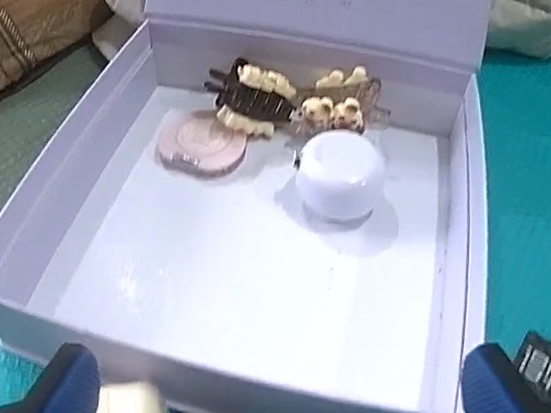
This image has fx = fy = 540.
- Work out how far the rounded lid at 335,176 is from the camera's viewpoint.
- 27.6 cm
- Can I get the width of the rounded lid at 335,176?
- 4.7 cm
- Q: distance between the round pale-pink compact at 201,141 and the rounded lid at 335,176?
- 9.1 cm
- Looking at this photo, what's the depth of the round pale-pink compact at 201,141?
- 32.0 cm
